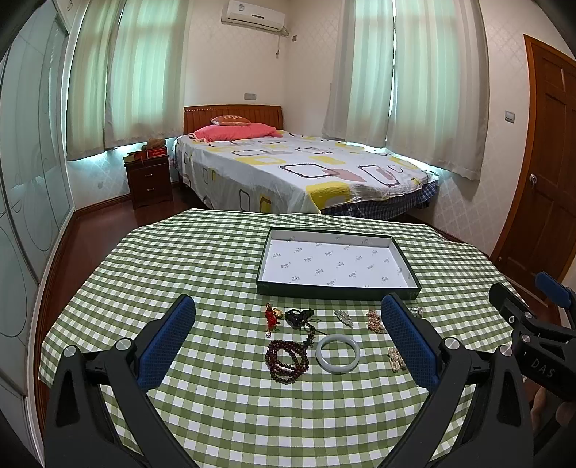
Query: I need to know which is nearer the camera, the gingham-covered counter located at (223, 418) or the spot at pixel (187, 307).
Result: The spot at pixel (187, 307)
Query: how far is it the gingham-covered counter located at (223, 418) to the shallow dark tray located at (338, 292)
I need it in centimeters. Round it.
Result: 29 cm
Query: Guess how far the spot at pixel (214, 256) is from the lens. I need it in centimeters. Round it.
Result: 51 cm
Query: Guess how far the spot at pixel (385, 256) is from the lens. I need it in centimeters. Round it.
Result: 54 cm
